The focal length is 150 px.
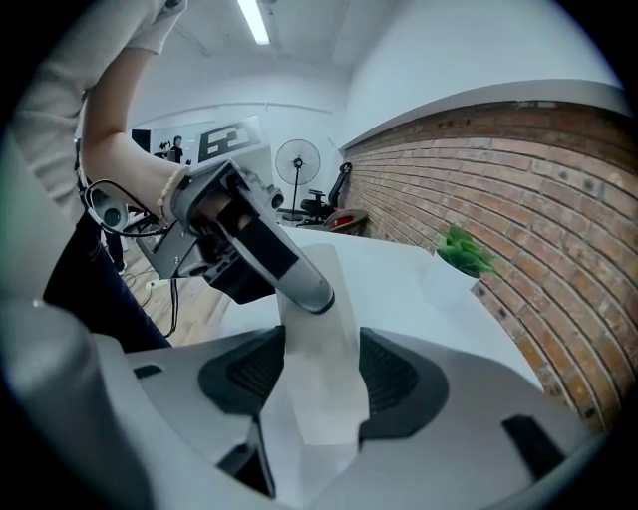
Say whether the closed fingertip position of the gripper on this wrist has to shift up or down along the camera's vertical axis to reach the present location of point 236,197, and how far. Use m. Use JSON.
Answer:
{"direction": "up", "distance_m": 0.096}

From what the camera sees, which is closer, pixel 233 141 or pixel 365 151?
pixel 233 141

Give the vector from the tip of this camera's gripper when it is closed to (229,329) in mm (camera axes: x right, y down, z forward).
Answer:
(-109, 42, 57)

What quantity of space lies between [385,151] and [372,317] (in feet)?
4.720

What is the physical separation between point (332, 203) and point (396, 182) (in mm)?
1377

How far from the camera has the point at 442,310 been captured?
254 mm

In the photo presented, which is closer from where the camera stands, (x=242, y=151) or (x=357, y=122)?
(x=242, y=151)

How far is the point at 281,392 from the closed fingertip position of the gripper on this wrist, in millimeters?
82

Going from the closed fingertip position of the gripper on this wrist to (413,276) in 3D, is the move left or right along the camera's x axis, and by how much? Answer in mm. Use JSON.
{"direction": "right", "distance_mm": 249}

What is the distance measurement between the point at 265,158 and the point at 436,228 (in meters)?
0.795

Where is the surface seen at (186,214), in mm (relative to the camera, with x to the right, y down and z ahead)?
(-92, -28, 82)

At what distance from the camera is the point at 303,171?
2521 millimetres

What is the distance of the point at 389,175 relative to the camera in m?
1.069

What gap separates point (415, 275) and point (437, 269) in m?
0.118

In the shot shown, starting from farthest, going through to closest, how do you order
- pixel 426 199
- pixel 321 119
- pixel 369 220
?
pixel 321 119
pixel 369 220
pixel 426 199

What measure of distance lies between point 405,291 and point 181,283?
1.586 m

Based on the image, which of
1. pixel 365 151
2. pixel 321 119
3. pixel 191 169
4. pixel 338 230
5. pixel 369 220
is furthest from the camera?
pixel 321 119

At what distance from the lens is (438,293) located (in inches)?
9.91

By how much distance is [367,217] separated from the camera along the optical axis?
141.4 centimetres

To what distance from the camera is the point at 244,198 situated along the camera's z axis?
98mm

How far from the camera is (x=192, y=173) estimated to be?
0.085 m

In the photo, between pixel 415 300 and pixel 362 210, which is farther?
pixel 362 210

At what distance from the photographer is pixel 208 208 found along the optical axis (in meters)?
0.097

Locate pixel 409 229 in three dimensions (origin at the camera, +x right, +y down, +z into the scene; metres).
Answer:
(0.527, -0.152, 0.822)

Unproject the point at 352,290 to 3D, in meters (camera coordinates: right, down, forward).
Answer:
(0.059, 0.067, 0.276)

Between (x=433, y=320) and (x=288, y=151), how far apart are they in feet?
9.612

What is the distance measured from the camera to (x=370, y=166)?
1426mm
